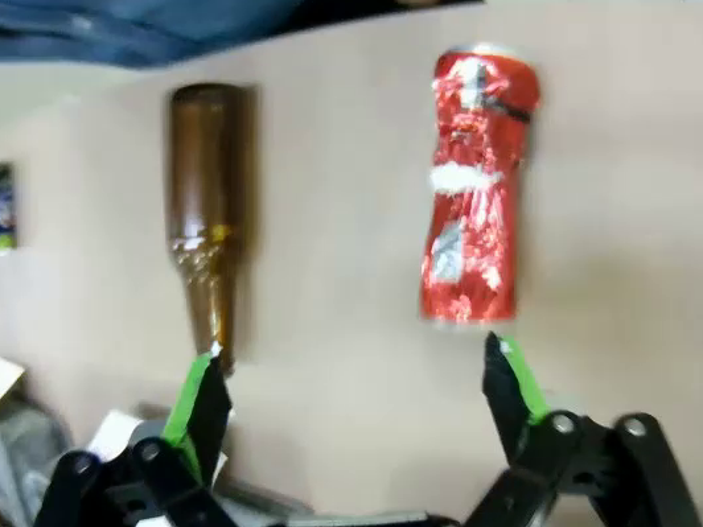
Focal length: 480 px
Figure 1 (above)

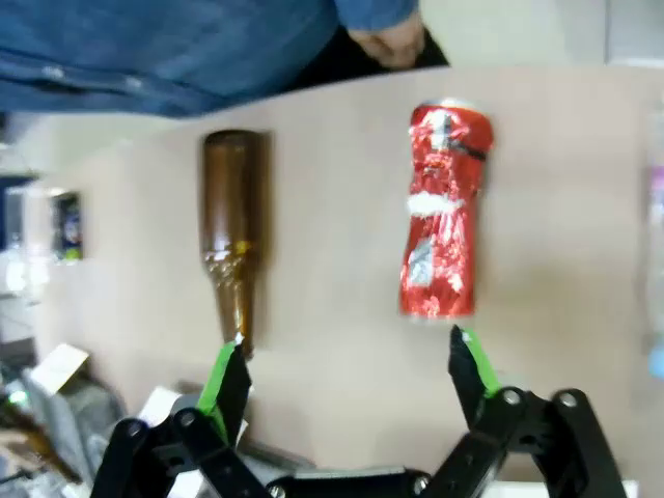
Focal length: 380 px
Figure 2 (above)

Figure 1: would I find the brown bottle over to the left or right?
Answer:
left
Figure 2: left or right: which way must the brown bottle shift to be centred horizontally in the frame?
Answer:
right
